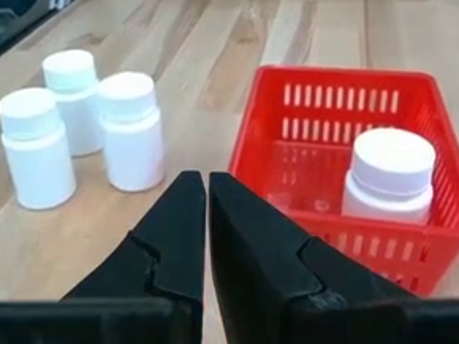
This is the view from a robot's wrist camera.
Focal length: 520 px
the round white cap at (27,108) to the pill bottle at (128,105) dist (millimetres) = 60
est. length of the pill bottle at (128,105) (millimetres) = 78
the round white cap at (27,108) breadth (millimetres) = 33
breadth of the pill bottle at (128,105) (millimetres) = 37
further back: the red basket or the round white cap at (27,108) = red basket
